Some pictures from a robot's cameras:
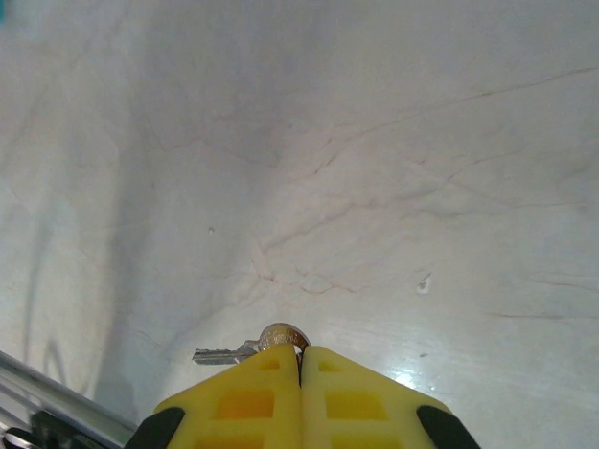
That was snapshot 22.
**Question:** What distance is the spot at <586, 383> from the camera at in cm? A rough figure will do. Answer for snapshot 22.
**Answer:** 16 centimeters

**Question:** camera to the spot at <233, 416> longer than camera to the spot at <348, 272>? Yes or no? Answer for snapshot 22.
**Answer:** no

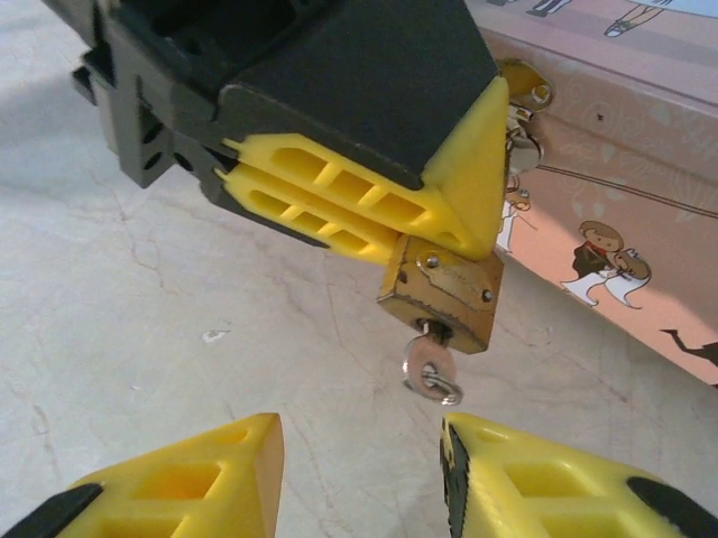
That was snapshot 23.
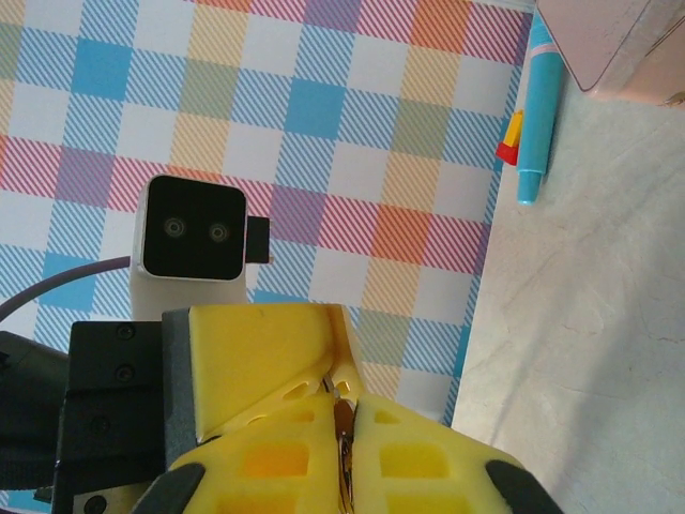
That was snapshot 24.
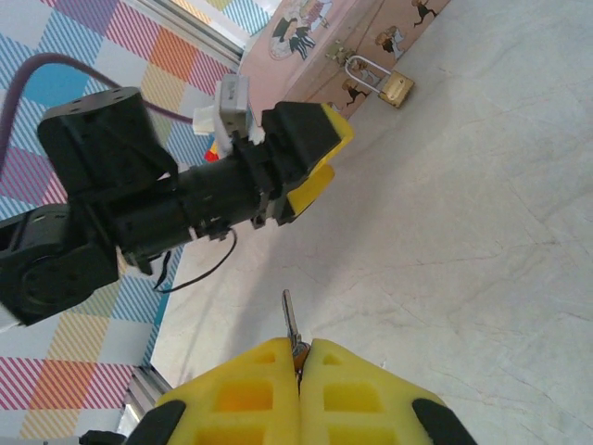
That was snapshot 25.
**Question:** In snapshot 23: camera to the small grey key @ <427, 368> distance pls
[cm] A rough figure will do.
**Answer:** 10 centimeters

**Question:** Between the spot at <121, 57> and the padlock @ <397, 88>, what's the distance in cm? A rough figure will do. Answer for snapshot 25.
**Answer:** 60 centimeters

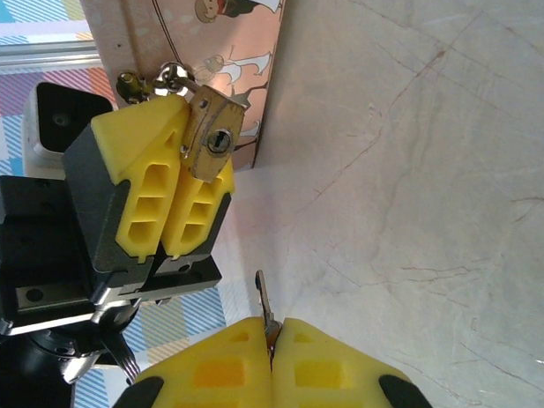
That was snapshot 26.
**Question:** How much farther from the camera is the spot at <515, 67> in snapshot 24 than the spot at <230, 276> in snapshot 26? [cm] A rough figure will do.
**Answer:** 17 centimeters

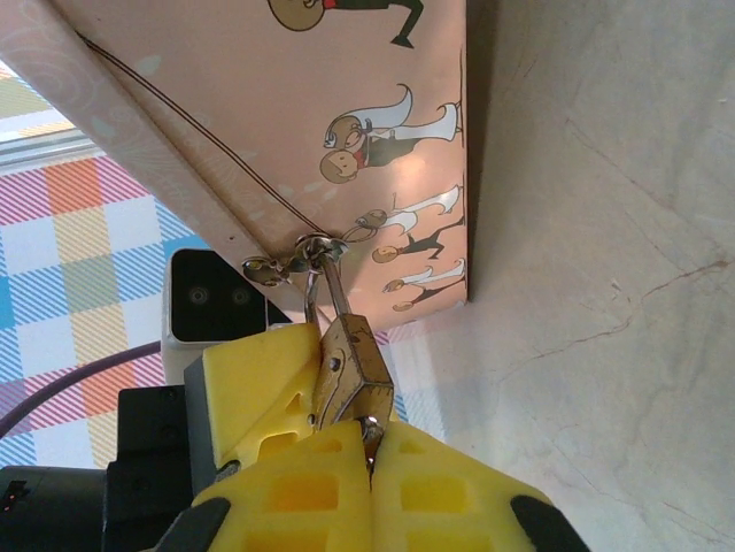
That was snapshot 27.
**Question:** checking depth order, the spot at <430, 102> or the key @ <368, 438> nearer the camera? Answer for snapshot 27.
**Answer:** the key @ <368, 438>

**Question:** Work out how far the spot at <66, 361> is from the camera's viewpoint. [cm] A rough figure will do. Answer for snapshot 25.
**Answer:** 67 centimeters

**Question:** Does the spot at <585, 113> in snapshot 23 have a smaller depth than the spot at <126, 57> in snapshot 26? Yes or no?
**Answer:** yes

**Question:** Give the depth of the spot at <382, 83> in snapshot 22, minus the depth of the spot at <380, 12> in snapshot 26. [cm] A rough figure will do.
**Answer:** 7 centimeters

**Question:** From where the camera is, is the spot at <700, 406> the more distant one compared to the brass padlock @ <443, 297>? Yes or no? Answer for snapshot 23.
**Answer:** yes

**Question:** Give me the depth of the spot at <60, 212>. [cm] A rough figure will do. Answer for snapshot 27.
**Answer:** 77 centimeters

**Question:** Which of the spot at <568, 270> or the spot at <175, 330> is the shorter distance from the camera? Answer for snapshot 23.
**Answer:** the spot at <568, 270>

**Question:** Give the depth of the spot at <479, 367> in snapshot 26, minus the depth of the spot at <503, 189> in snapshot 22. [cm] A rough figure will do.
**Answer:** -6 centimeters

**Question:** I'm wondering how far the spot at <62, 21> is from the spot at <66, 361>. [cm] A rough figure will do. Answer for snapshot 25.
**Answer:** 62 centimeters

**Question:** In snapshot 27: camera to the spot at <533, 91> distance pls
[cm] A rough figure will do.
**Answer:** 14 centimeters

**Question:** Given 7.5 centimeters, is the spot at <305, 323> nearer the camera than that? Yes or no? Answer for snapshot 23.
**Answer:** no

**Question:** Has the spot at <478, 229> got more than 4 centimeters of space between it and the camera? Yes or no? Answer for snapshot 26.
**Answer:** yes

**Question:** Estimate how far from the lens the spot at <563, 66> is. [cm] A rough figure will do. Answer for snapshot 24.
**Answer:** 46 centimeters

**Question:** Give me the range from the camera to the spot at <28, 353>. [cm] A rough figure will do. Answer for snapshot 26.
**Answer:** 18 centimeters

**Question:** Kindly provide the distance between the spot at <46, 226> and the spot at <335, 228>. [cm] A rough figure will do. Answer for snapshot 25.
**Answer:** 27 centimeters

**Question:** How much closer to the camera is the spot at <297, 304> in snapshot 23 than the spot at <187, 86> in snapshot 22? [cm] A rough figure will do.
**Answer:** 6 centimeters

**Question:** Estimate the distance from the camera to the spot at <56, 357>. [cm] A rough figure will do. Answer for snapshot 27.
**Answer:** 74 centimeters

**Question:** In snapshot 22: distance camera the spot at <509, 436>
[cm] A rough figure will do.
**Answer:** 17 centimeters

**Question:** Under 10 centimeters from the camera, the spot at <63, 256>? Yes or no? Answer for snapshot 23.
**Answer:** no

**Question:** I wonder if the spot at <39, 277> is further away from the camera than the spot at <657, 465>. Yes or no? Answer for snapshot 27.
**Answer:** yes

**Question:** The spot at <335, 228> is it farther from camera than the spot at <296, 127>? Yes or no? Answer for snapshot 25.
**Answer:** yes

